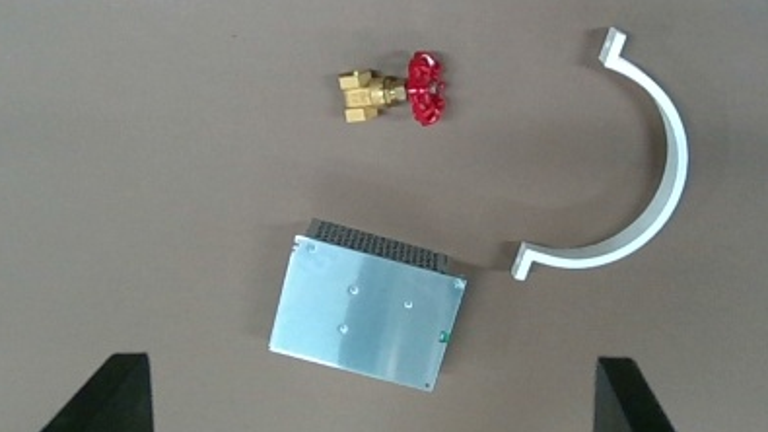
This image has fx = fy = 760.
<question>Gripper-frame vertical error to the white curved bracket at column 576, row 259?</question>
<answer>82 millimeters down.</answer>
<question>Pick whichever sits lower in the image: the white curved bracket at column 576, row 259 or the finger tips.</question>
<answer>The finger tips.</answer>
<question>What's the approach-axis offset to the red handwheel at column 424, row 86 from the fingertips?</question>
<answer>358 millimeters.</answer>
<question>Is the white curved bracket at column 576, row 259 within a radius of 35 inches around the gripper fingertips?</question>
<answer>Yes.</answer>
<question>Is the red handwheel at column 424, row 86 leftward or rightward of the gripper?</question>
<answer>Right.</answer>
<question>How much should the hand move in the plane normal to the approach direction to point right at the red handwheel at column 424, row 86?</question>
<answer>13 millimeters right and 49 millimeters up.</answer>
